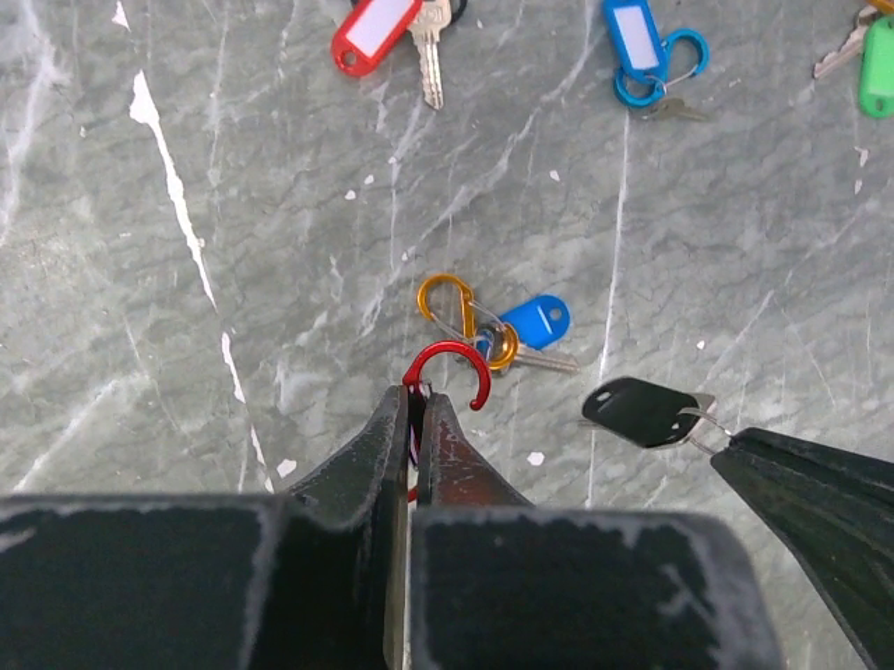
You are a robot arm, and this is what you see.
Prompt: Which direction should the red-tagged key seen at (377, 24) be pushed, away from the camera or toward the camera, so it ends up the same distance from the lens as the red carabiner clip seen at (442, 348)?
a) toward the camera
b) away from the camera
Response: a)

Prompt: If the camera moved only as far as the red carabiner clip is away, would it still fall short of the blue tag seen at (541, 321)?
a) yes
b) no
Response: a)

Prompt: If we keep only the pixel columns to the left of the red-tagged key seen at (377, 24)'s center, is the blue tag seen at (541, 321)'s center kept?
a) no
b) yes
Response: a)

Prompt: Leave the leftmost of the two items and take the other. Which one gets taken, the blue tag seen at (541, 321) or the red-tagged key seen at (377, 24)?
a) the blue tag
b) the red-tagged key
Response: a)

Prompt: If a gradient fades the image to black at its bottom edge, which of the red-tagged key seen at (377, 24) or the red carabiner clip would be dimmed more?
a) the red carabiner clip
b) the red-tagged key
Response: a)

